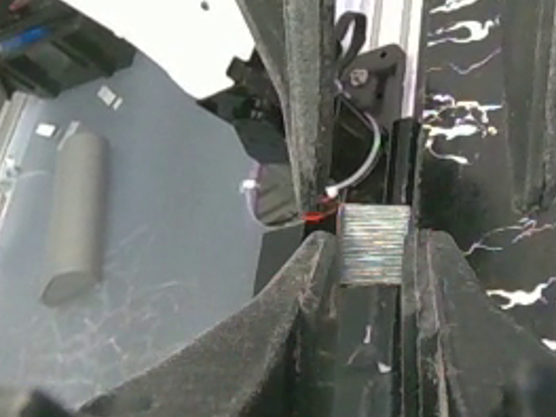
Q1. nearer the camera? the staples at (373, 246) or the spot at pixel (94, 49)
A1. The staples at (373, 246).

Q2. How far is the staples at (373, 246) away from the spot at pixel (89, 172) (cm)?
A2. Roughly 70.1cm.

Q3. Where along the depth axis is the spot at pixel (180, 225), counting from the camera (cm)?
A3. Roughly 72.0cm.

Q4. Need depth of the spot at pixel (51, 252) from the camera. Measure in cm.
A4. Roughly 77.9cm.

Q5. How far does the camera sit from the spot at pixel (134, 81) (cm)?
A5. Roughly 88.0cm.

